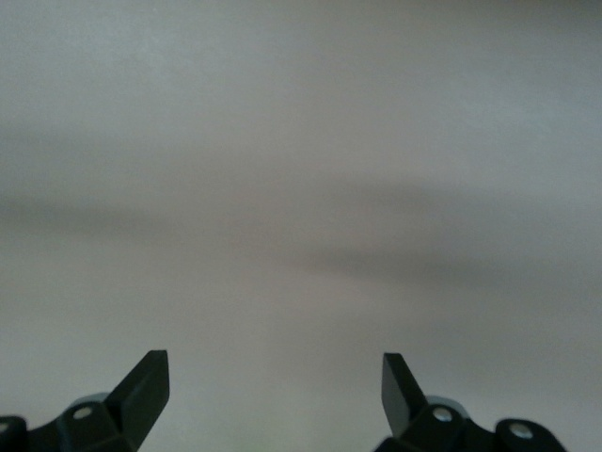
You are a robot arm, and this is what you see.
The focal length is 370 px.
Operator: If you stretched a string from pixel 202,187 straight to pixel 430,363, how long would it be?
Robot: Around 43.5 centimeters, point to point.
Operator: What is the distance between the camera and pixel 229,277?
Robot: The depth is 52.0 centimeters.
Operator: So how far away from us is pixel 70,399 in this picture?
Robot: Somewhere near 57.9 centimeters.
